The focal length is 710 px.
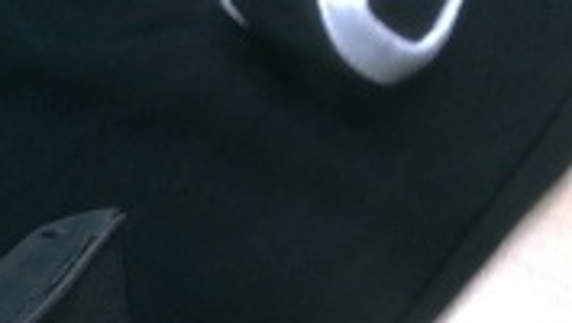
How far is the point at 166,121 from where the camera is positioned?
0.166 meters

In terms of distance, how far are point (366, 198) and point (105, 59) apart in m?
0.076

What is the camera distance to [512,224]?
14.1 centimetres

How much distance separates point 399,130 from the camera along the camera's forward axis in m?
0.157

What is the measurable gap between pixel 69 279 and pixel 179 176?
0.081 m

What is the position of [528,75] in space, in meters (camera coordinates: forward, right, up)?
(0.159, 0.056, 0.020)

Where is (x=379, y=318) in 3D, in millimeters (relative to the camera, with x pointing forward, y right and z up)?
(134, 18, -30)

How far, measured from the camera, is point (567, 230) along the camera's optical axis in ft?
0.457

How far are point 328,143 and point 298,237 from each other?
2.4cm

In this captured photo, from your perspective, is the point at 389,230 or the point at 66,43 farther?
the point at 66,43

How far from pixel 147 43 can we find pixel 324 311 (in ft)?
0.277

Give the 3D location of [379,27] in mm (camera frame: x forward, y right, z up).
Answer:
(157, 21, 30)

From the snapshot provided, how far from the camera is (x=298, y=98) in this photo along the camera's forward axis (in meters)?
0.165

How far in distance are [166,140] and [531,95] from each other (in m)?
0.084

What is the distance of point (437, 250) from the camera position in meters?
0.140

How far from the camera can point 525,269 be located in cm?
13.6

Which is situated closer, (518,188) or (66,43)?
(518,188)

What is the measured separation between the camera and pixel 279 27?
0.170 m

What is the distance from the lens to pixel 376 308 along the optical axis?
5.33 inches

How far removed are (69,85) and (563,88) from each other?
0.117 meters
